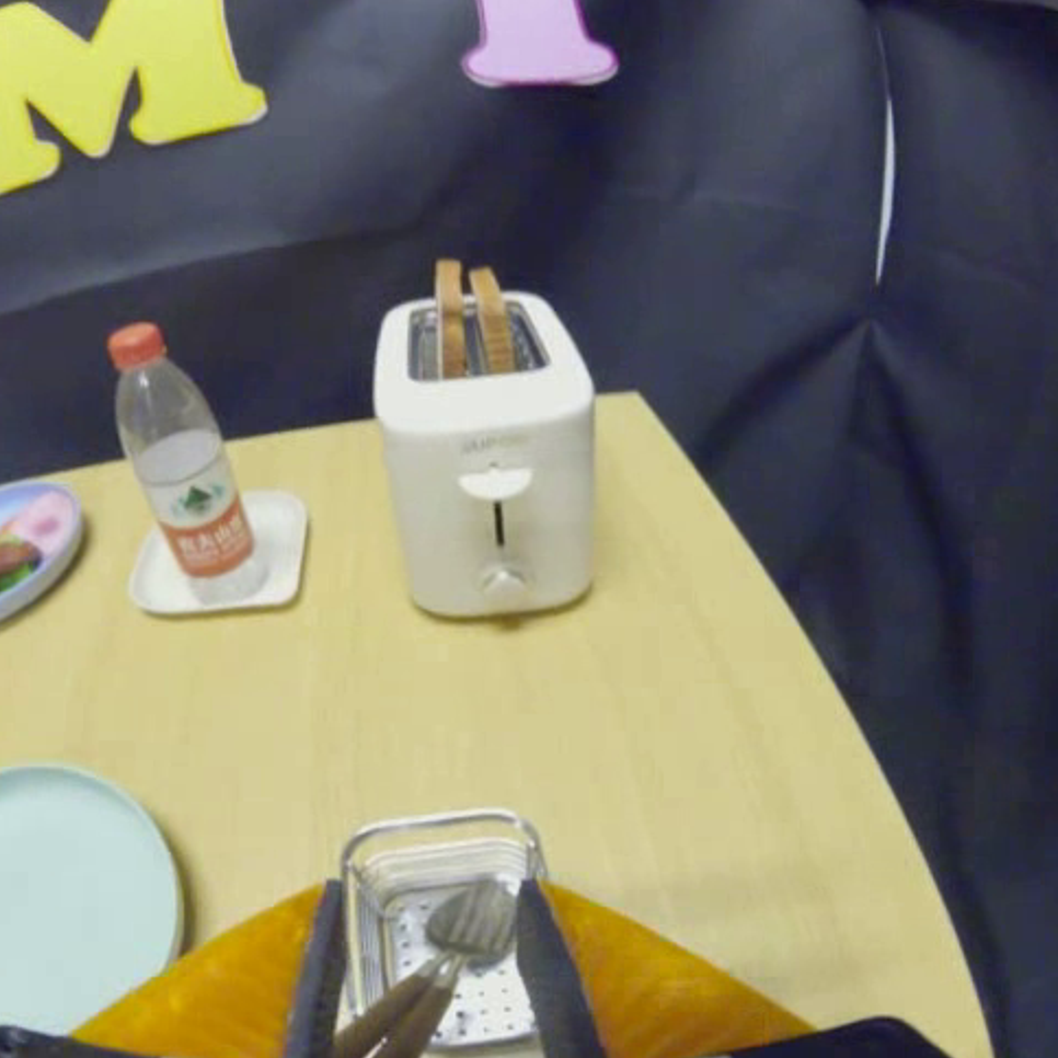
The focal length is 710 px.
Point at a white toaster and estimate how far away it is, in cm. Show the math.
Position in the image: (487, 428)
Edges: (385, 463), (592, 445)
Size in the image = √((592 - 385)² + (463 - 445)²) = 208 px
Physical size ≈ 11.0 cm
Depth = focal length × physical size / size in the image = 710 × 11.0 / 208 = 37.5 cm
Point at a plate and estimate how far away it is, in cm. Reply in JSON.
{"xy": [49, 511], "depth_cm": 60.3}
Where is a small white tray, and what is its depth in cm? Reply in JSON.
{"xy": [165, 592], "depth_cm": 51.4}
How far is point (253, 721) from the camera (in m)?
0.418
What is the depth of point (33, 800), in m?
0.362
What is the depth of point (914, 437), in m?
0.655
